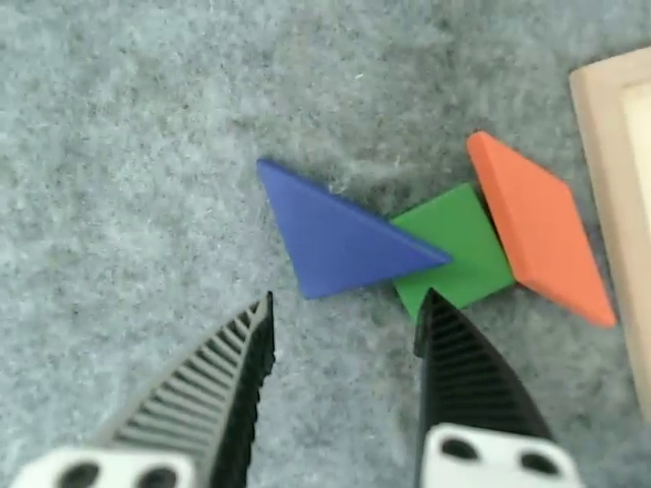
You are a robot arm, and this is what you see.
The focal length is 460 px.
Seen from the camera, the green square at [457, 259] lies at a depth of 145 mm.
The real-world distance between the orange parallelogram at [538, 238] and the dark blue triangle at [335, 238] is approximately 61 mm.
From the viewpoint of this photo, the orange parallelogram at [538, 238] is 139 mm away.
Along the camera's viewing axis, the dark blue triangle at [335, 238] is 141 mm out.
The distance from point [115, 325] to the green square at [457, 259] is 119 mm.
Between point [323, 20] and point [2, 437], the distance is 186 mm.
